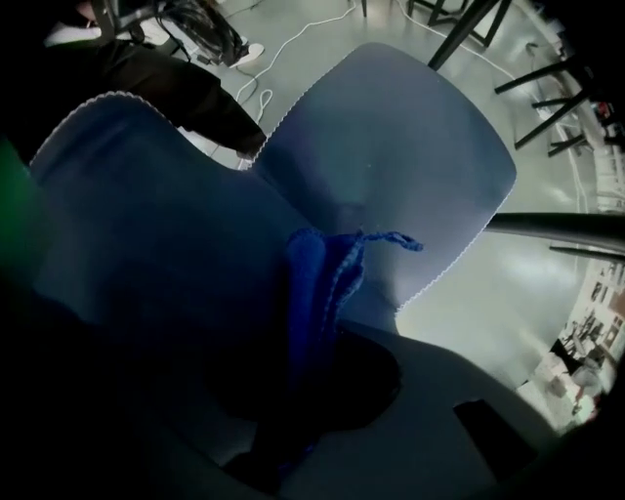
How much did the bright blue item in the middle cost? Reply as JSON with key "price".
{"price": "can't tell from the photo"}
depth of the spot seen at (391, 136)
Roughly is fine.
17 cm
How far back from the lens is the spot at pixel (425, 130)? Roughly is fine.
16 cm
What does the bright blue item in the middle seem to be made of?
It seems to be made of fabric.
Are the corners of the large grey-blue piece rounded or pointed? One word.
Rounded
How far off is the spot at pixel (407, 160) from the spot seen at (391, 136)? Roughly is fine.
4 cm
